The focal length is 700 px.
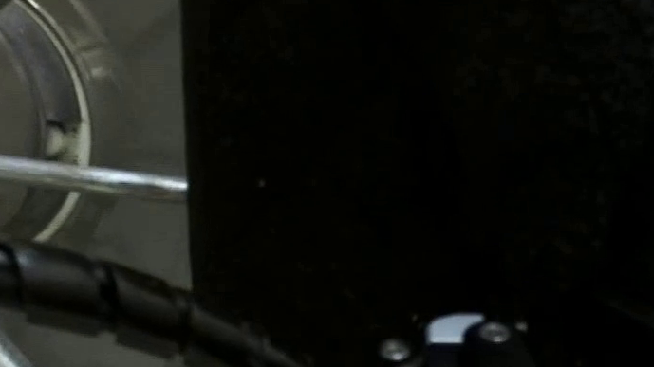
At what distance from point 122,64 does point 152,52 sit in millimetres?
10

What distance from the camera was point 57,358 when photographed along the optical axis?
24.9 centimetres

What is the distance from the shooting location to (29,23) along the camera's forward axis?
0.744 ft

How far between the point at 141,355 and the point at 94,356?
0.016m

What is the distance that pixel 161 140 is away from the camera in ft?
0.776

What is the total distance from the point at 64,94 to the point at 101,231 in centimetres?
4.5

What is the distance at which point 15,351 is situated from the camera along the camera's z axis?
7.70 inches

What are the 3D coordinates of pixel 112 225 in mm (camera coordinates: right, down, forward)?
(-69, 14, 239)

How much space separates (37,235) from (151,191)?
0.077 metres

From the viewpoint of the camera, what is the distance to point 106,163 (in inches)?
9.35

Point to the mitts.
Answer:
(540, 106)

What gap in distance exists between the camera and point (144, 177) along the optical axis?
0.184 meters

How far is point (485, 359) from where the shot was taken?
10.9cm

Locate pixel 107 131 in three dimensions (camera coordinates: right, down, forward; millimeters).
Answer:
(-70, -16, 237)

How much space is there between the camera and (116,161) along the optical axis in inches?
9.36
